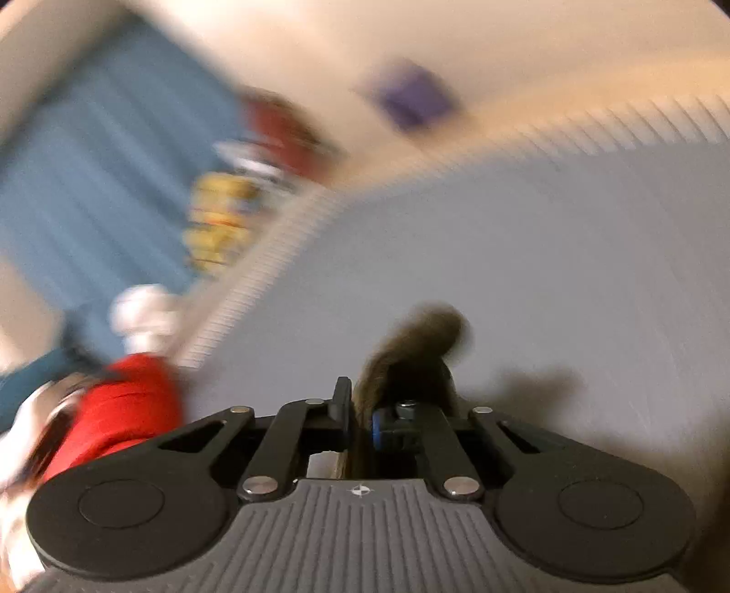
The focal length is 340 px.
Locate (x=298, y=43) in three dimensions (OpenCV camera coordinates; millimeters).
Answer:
(-262, -1073, 1040)

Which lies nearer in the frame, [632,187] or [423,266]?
[632,187]

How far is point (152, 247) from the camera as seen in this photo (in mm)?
1553

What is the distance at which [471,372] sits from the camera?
278mm

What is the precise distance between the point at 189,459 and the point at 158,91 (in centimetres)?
212.5

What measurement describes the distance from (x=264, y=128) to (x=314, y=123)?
0.730 ft

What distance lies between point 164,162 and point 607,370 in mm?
1978

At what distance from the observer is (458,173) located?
584 mm

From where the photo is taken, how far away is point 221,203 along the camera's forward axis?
1208 mm

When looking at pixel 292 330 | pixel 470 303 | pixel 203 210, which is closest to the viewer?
pixel 470 303

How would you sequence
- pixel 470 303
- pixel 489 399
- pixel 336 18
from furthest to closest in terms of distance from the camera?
pixel 336 18
pixel 470 303
pixel 489 399

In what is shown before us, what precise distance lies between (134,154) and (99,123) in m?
0.341

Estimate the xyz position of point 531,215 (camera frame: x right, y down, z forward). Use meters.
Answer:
(0.198, -0.112, 0.355)

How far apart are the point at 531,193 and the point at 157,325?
3.940 feet

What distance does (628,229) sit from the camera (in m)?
0.236

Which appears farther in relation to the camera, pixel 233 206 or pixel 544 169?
pixel 233 206

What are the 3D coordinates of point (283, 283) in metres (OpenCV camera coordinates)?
(-0.217, -0.073, 0.902)

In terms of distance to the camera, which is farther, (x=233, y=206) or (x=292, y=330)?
(x=233, y=206)

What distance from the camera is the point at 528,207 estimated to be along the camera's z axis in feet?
1.214

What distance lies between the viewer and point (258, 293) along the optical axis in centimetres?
104.4

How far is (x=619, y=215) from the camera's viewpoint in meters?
0.251

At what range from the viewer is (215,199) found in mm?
1198

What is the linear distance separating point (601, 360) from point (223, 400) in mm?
665
